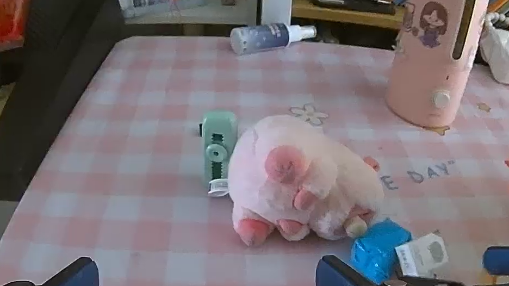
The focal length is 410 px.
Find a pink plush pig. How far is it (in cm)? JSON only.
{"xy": [296, 180], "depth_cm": 23.3}
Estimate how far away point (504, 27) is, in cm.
51.9
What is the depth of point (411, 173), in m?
0.33
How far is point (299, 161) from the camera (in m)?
0.23
